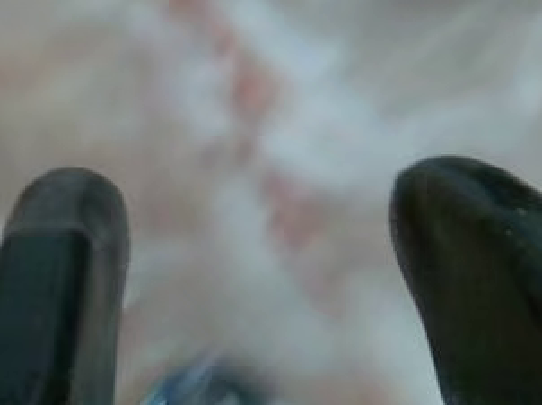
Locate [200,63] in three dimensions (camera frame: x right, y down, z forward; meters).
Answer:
(-0.025, -0.049, 0.252)

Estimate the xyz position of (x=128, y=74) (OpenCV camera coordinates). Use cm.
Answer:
(-4.9, -4.4, 24.4)

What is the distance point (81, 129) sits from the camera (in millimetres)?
222

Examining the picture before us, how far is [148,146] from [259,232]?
0.05 meters

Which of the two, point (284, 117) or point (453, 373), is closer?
point (453, 373)

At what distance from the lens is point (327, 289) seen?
186 mm

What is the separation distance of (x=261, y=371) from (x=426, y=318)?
0.07m

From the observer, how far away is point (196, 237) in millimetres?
194

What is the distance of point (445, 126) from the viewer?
23.7cm

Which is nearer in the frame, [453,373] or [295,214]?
[453,373]

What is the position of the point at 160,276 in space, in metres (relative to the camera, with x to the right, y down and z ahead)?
(-0.029, 0.019, 0.183)

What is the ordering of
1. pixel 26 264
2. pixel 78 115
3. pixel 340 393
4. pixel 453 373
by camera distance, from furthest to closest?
pixel 78 115, pixel 340 393, pixel 453 373, pixel 26 264

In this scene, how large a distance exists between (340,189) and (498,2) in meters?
0.13

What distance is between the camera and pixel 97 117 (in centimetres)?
22.6

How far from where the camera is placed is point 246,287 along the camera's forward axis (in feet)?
0.60

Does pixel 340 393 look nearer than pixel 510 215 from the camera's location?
No

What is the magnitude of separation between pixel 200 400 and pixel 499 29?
0.20 m

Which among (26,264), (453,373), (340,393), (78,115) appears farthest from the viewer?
(78,115)

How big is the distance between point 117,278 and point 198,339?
9.1 centimetres

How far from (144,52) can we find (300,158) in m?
0.07

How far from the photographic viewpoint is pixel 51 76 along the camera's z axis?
0.24m

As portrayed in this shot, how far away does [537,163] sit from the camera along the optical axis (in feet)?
0.75

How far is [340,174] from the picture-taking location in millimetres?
217
